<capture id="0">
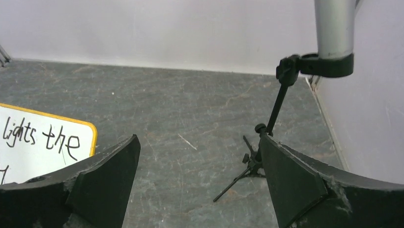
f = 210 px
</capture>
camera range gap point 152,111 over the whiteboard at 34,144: 22.8 centimeters.
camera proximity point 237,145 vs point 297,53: Point 237,145.
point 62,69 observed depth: 76.8 centimeters.
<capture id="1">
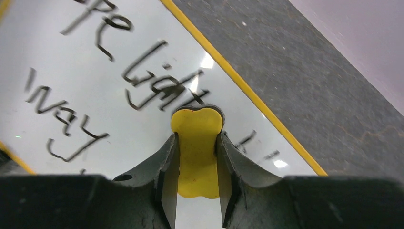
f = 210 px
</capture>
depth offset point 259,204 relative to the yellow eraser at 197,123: -9.0 centimeters.
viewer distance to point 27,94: 17.6 centimeters.
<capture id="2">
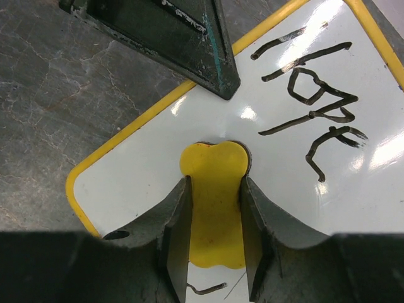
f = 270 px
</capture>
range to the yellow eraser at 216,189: 14.3 centimeters.
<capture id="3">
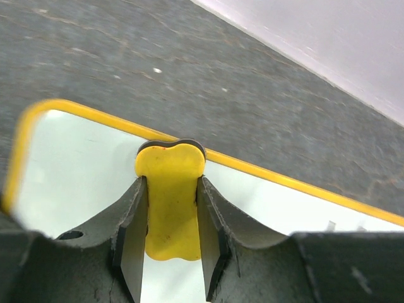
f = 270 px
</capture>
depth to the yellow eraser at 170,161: 13.9 centimeters.
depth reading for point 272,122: 40.3 centimeters.
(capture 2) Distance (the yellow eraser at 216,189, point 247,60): 7.2 centimeters.
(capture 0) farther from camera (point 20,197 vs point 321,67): Point 321,67.
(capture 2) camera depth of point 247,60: 14.8 centimeters.
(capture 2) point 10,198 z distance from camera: 20.4 centimeters.
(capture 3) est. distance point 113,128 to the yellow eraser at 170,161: 3.7 centimeters.
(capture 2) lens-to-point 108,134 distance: 23.4 centimeters.
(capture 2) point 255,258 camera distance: 8.4 centimeters.
